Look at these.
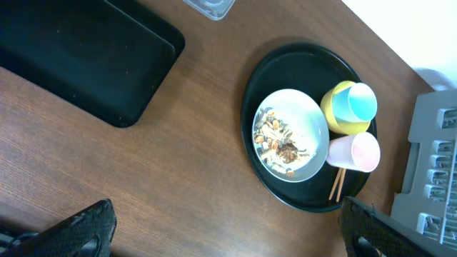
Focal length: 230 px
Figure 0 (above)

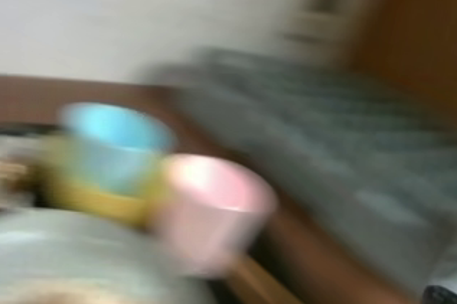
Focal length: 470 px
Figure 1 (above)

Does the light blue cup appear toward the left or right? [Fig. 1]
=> Left
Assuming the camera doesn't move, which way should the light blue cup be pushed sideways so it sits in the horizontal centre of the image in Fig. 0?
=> Left
